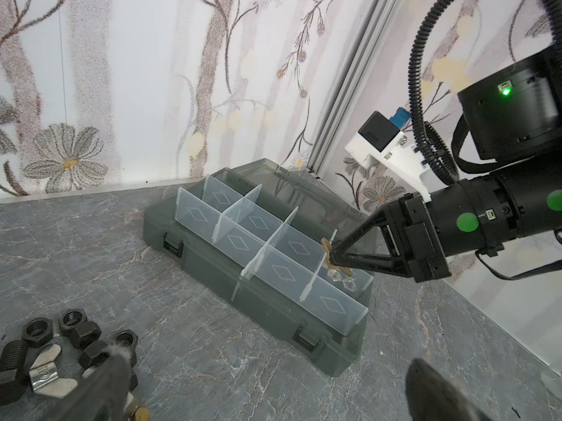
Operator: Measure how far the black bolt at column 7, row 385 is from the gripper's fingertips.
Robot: 22.2 centimeters
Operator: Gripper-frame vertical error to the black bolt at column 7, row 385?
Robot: 10.6 centimeters down
